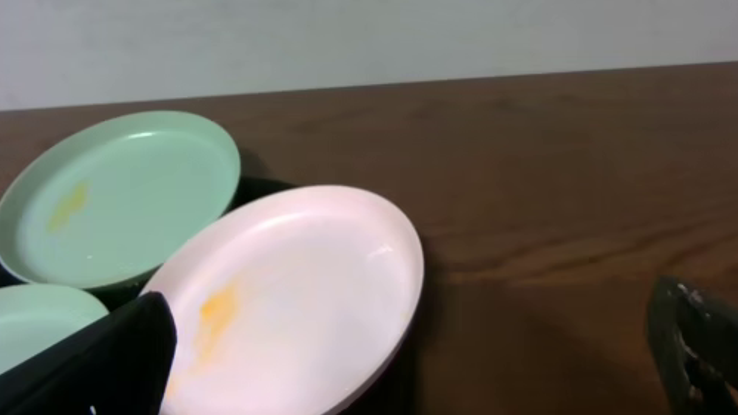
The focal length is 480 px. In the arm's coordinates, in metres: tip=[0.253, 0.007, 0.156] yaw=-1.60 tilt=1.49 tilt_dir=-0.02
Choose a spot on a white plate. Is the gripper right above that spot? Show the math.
White plate: at (290, 299)
Where the gripper would land: below the image
Offset right in the image: about -0.083 m
Offset up in the image: about 0.154 m
Image right, in the arm's axes = (cos(yaw), sin(yaw)) = (cos(-1.60), sin(-1.60)) = (-0.029, -1.000)
Image up, in the arm's axes = (-sin(yaw), cos(yaw)) = (1.000, -0.029)
Move = offset right * image right + offset up * image up = -0.083 * (-0.029, -1.000) + 0.154 * (1.000, -0.029) = (0.156, 0.079) m
Goal = tip + move = (0.253, 0.007) + (0.156, 0.079) = (0.409, 0.086) m
Distance to move = sqrt(0.156^2 + 0.079^2) = 0.175 m
Lined up (within 0.02 m)? 0.175 >= 0.02, so no
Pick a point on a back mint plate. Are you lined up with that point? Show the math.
Back mint plate: at (115, 198)
Where the gripper would land: below the image
Offset right in the image: about -0.247 m
Offset up in the image: about 0.255 m
Image right, in the arm's axes = (cos(yaw), sin(yaw)) = (cos(-1.60), sin(-1.60)) = (-0.029, -1.000)
Image up, in the arm's axes = (-sin(yaw), cos(yaw)) = (1.000, -0.029)
Move = offset right * image right + offset up * image up = -0.247 * (-0.029, -1.000) + 0.255 * (1.000, -0.029) = (0.262, 0.240) m
Goal = tip + move = (0.253, 0.007) + (0.262, 0.240) = (0.515, 0.247) m
Distance to move = sqrt(0.262^2 + 0.240^2) = 0.355 m
Lined up (within 0.02 m)? 0.355 >= 0.02, so no
